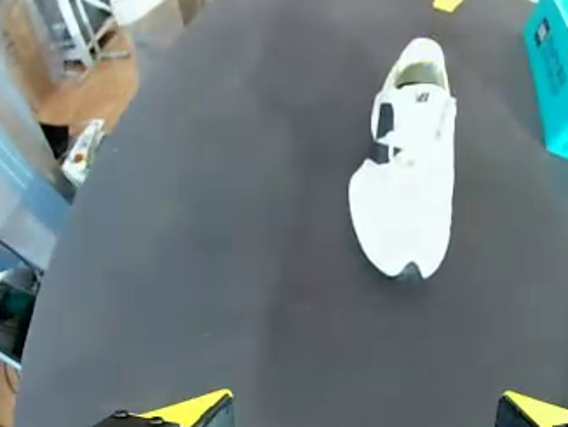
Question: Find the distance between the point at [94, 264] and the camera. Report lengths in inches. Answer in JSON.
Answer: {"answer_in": 16.2}

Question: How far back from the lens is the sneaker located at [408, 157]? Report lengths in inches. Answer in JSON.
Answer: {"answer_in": 13.8}

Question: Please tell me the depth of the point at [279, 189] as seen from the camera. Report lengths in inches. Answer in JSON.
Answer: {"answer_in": 17.2}

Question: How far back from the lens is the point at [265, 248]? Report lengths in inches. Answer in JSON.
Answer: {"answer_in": 15.8}

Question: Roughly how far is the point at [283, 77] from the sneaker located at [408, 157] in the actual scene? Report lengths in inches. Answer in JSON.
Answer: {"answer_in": 10.5}

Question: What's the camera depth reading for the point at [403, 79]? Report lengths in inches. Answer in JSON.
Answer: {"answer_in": 15.9}

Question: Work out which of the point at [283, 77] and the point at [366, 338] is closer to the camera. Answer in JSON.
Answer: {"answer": "point at [366, 338]"}

